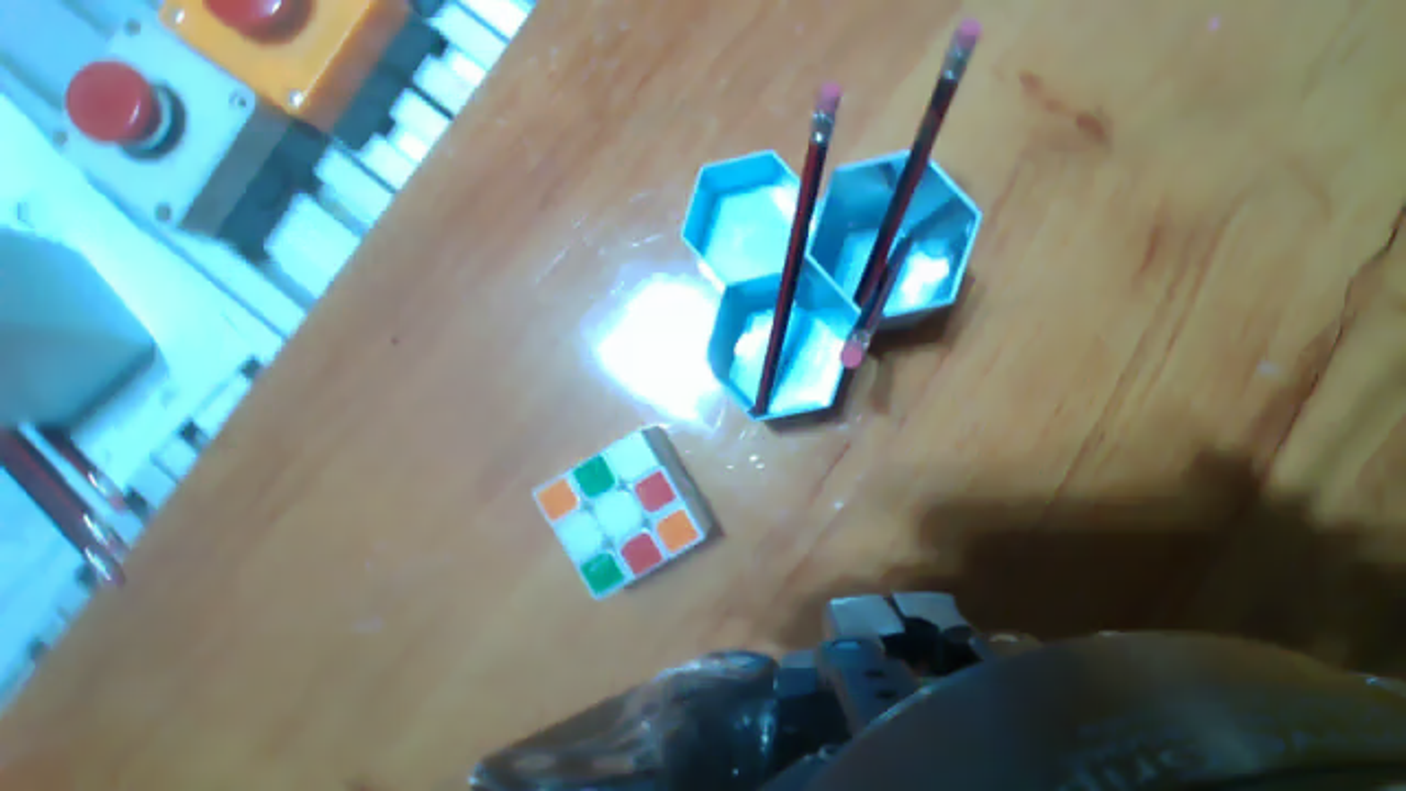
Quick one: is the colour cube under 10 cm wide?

Yes.

